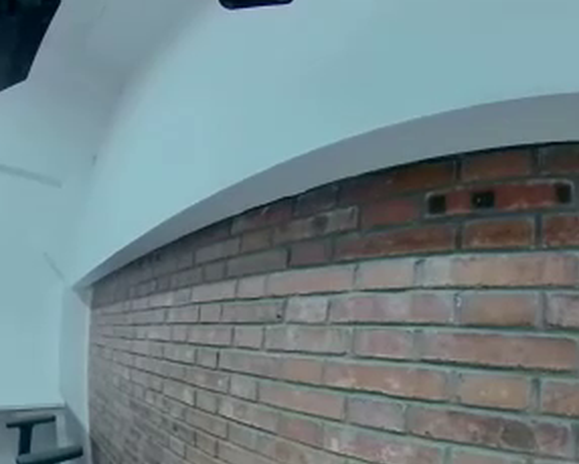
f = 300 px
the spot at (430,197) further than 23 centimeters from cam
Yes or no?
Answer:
yes
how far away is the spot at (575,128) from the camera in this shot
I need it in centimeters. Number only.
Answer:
29.9
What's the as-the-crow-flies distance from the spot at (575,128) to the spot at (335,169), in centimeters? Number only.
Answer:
37.2
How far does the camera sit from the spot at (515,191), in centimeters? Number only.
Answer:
39.2
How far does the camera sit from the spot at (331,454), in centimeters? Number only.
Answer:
44.9
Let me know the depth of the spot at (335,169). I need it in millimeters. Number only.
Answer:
555
